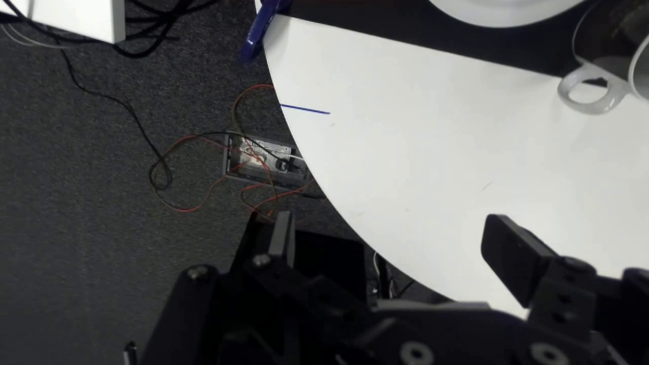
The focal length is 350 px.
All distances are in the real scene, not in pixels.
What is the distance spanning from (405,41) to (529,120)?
0.19 meters

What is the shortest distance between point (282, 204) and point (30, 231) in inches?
50.76

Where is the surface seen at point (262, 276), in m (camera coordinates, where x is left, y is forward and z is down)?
(0.017, 0.106, 0.029)

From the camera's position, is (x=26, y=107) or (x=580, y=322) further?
(x=26, y=107)

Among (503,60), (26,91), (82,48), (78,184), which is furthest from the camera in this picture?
(78,184)

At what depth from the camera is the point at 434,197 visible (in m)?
0.52

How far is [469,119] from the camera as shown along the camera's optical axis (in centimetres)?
44.7

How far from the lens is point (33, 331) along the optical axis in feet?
7.29

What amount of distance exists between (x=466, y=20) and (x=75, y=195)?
5.728ft

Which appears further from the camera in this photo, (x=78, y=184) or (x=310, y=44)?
(x=78, y=184)

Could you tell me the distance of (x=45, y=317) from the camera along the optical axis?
83.33 inches

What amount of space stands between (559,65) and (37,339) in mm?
3046

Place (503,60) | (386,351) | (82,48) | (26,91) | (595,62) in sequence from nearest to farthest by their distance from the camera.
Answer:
(386,351) → (595,62) → (503,60) → (82,48) → (26,91)

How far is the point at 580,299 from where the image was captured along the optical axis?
0.09 meters

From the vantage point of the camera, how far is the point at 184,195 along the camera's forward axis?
59.70 inches

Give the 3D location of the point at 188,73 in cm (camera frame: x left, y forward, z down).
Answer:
(45.6, 121.4, -37.9)

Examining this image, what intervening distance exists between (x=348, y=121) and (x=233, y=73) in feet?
2.86

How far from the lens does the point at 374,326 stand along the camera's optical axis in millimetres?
80

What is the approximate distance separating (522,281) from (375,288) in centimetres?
153.1

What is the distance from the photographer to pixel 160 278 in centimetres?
184.2

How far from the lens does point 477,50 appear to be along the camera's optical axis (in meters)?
0.40

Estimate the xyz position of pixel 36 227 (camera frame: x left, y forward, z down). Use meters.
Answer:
(1.379, 1.692, 0.221)

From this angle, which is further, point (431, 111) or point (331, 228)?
point (331, 228)
